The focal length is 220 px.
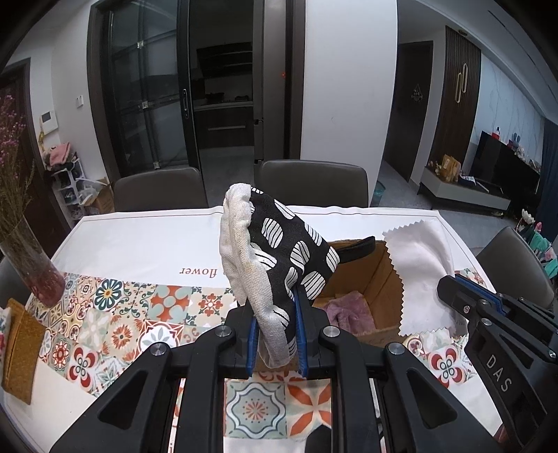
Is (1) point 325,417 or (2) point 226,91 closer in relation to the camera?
(1) point 325,417

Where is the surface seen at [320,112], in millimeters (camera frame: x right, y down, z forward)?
(276, -777, 1159)

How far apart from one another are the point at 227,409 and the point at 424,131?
3113 mm

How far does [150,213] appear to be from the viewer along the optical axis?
0.641m

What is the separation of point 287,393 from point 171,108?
1.674 metres

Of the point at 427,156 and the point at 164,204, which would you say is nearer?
the point at 164,204

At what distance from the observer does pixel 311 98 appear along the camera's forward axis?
1097 millimetres

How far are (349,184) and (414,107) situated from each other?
277.0 centimetres

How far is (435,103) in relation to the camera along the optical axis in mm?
1662

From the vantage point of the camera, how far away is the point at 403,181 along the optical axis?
262.5 cm

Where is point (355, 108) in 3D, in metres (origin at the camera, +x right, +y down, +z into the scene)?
(0.503, -0.819, 1.122)

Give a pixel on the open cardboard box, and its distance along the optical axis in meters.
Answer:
(380, 278), 0.344 meters

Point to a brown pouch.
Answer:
[20, 345]

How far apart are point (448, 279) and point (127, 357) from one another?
0.485 metres

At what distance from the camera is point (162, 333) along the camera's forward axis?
0.341m

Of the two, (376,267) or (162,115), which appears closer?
(376,267)

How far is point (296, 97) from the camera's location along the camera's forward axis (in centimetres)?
109.8

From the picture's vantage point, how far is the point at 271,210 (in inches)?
4.83

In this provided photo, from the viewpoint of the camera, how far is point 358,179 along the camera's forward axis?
2.192 feet
